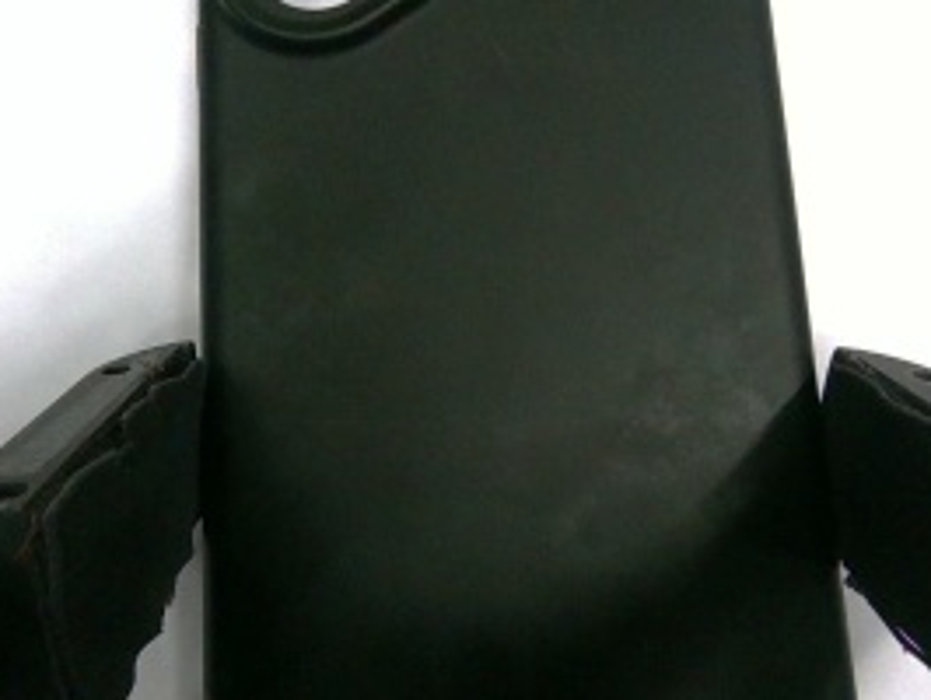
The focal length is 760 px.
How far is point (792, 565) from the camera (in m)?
0.086
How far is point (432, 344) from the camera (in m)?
0.092
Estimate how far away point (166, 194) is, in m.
0.128
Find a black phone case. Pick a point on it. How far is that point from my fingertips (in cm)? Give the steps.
Where the fingertips would meet: at (502, 415), depth: about 11.4 cm
Black phone case: at (523, 575), depth: about 8.9 cm
Ahead = object depth - fingertip depth = 8.9 - 11.4 = -2.5 cm
Right of the fingertips: about 0.0 cm
Down from the fingertips: about 1.7 cm
Total distance = sqrt(ahead^2 + right^2 + down^2) = sqrt((-2.5)^2 + 0.0^2 + 1.7^2) = 3.0 cm
